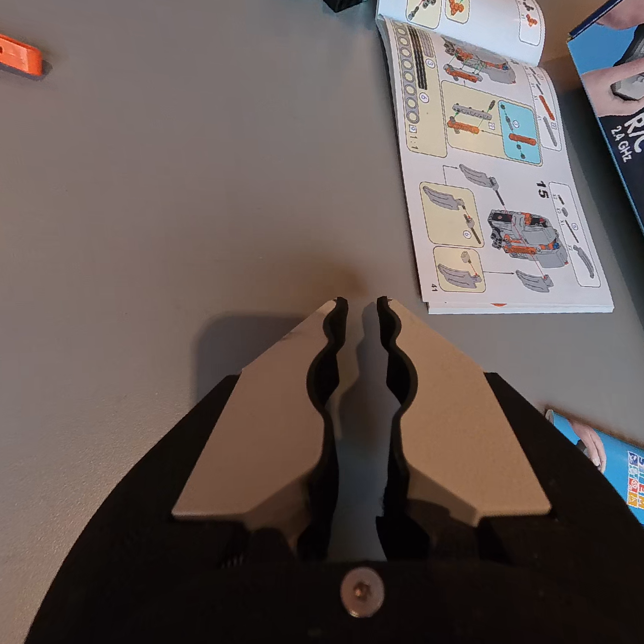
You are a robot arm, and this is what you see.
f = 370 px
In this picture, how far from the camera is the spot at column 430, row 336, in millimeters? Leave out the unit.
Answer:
106
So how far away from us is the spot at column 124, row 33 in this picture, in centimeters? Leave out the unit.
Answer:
17.8
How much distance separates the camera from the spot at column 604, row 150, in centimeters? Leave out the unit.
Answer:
24.4
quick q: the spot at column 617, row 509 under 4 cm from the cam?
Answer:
nope
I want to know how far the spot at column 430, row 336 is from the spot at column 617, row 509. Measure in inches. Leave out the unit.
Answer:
2.4
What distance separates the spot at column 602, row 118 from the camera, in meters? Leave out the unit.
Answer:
0.213
